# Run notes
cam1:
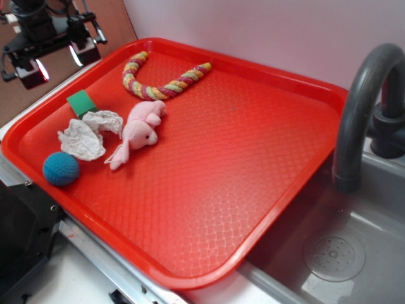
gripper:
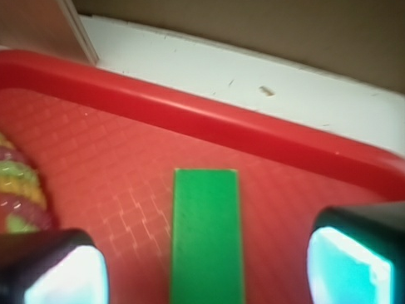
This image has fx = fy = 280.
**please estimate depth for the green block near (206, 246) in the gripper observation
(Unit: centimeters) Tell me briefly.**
Somewhere near 12.3 centimeters.

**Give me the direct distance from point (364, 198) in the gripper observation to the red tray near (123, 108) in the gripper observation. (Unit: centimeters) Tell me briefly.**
Estimated: 14.6 centimeters.

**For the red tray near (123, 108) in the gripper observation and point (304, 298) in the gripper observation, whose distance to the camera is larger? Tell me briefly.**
The red tray near (123, 108) in the gripper observation is farther.

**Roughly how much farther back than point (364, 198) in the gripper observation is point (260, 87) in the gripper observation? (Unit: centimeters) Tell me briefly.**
Just about 2.5 centimeters.

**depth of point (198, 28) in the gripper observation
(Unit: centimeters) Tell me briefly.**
I'd estimate 17.6 centimeters.

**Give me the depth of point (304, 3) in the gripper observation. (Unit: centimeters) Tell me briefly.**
Close to 13.8 centimeters.

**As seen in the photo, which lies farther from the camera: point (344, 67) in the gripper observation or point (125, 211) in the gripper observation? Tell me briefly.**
I think point (344, 67) in the gripper observation.

